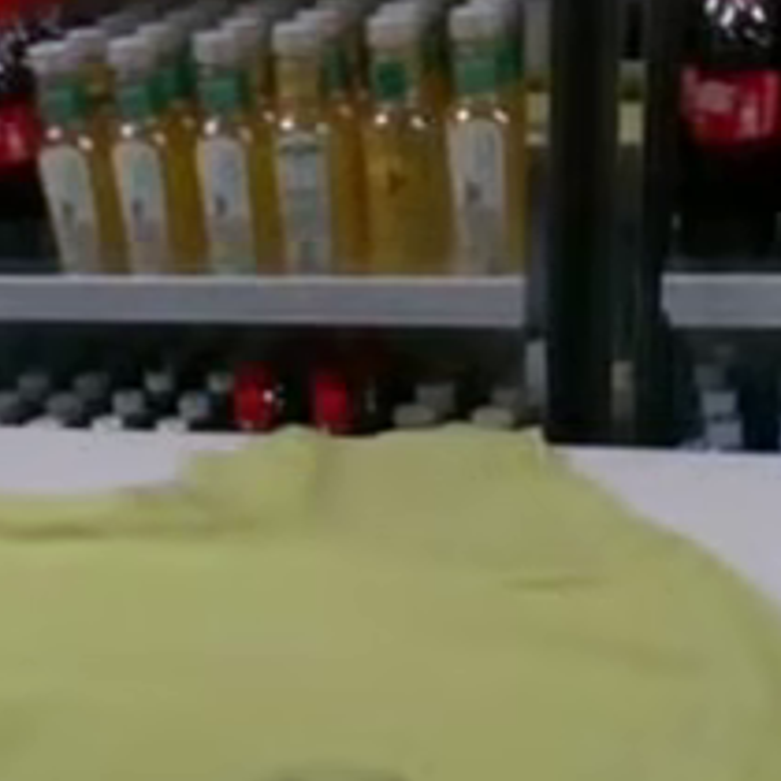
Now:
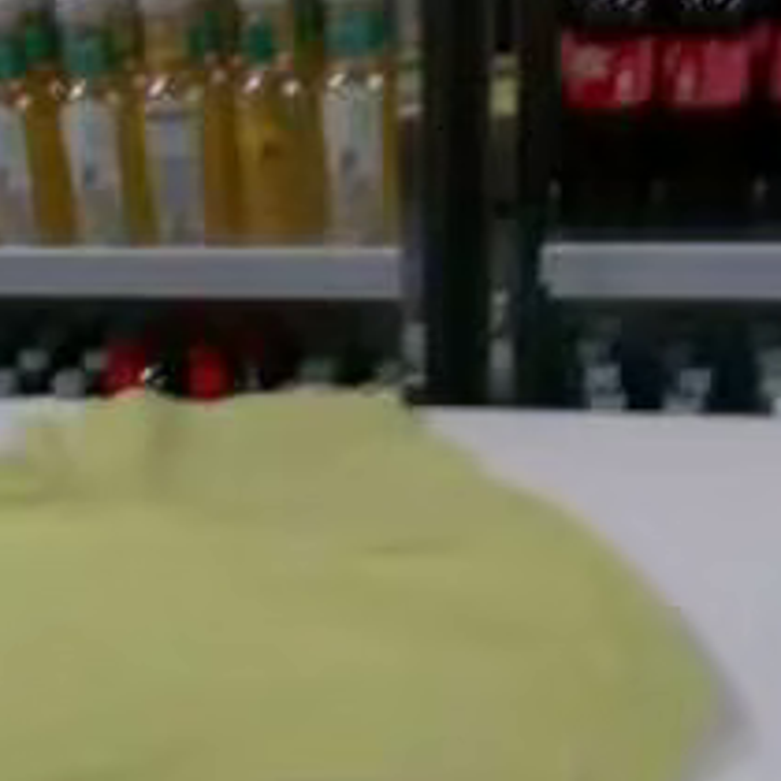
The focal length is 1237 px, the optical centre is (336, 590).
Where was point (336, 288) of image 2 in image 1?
[458, 315]
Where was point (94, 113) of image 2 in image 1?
[227, 148]
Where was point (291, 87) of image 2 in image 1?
[418, 121]
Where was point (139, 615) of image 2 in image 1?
[307, 642]
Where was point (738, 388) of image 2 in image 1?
out of view
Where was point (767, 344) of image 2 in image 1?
out of view
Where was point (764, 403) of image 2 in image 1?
out of view
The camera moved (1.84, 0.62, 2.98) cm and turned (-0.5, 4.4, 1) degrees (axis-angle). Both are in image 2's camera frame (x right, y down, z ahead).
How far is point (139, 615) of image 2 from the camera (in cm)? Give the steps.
Same point in image 1: (307, 642)
Lens distortion: small
Corrected for the turn = (307, 642) rotated by (0.5, -4.4, -1) degrees = (212, 633)
Parallax in x = 212 - 139 = 73 px
Pixels from centre = 212 - 336 = -124 px
Depth = (focal length * move right - pixels from centre * move ahead) / parallax = (1237 * 1.84 - (-124) * 2.98) / 73 = (2276.08 - (-369.52)) / 73 = 2645.6 / 73 = 36.2 cm
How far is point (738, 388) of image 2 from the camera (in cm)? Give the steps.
Same point in image 1: out of view, so can't triangulate
Estimated depth: about 106.6 cm
